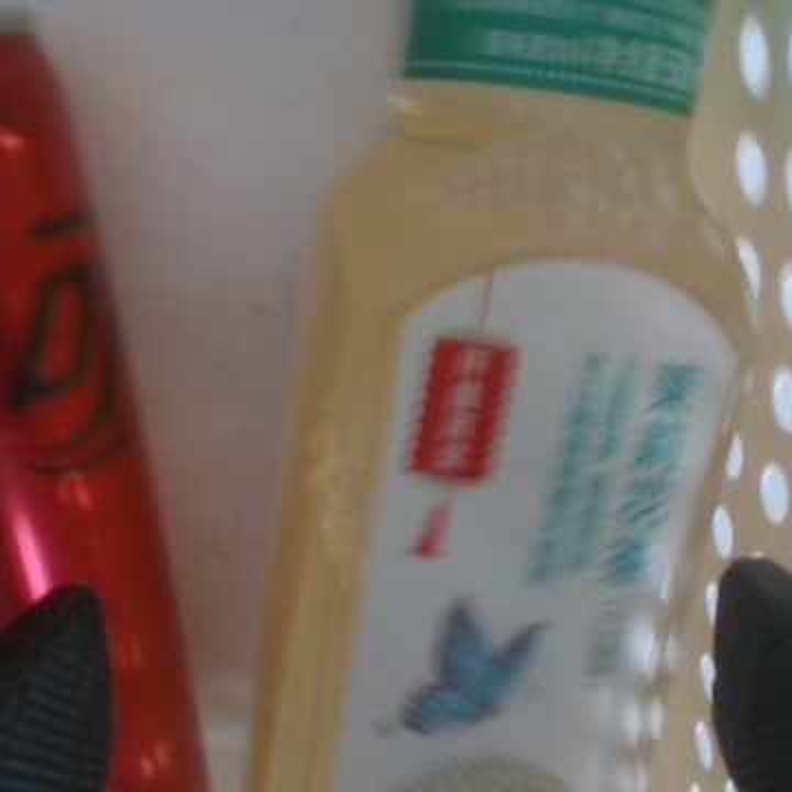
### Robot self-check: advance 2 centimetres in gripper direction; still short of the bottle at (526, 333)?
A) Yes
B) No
A

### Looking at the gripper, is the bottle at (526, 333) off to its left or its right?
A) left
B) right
B

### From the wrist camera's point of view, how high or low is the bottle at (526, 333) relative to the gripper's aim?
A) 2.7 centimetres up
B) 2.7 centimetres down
A

